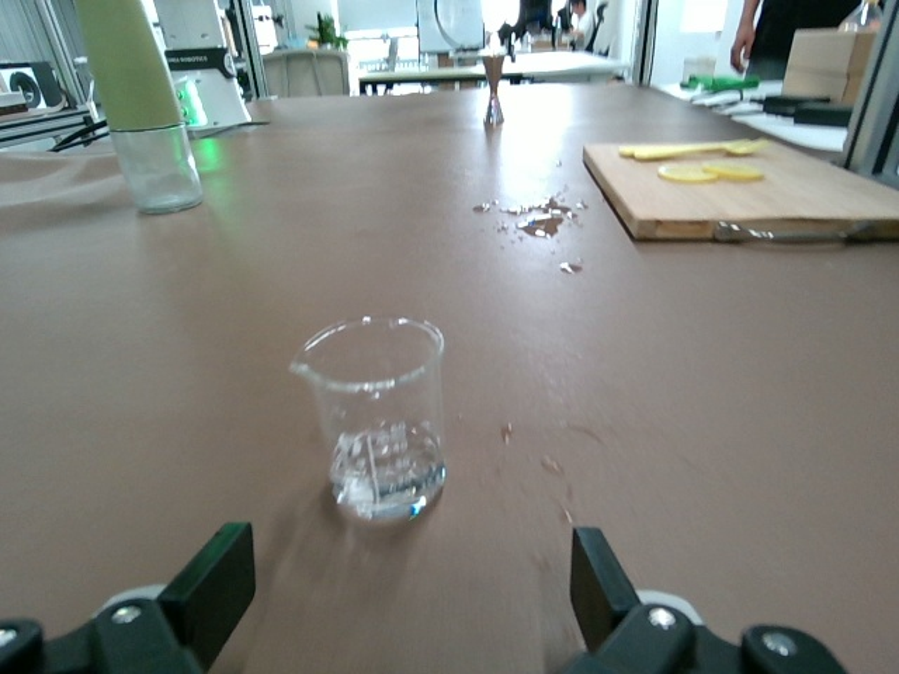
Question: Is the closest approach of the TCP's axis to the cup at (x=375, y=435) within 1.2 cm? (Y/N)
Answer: N

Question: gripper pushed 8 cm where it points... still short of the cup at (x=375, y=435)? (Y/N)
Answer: N

